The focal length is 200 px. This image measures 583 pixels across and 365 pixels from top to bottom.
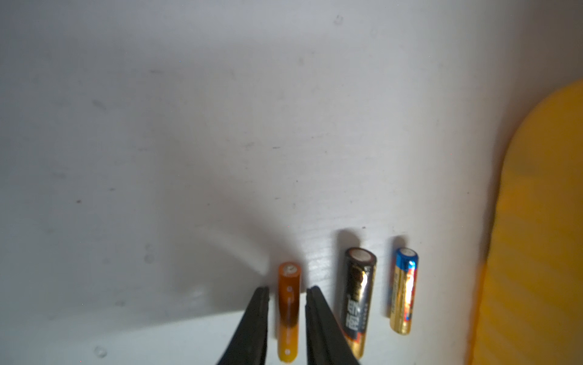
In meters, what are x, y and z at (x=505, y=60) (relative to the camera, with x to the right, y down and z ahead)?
(0.099, -0.051, 0.093)

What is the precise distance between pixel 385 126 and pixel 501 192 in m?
0.07

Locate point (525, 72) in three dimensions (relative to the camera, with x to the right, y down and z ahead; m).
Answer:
(0.112, -0.047, 0.097)

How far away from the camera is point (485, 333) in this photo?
12.0cm

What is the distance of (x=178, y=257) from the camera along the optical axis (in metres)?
0.09

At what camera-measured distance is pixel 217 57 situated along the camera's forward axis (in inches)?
2.83

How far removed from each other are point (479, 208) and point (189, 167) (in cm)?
14.6

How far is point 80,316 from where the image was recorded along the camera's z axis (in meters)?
0.08

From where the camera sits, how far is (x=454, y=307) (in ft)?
0.40

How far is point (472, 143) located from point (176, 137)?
13.3cm

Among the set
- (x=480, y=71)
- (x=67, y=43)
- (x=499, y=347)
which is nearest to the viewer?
(x=67, y=43)

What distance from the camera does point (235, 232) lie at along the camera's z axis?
8.7cm

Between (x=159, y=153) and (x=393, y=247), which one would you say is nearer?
(x=159, y=153)

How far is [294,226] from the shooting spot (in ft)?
0.30

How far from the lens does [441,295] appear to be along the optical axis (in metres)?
0.12

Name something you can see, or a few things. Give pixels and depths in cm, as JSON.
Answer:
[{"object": "orange battery", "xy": [288, 275], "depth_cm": 8.8}]

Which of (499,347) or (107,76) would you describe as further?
(499,347)

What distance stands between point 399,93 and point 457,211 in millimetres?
68
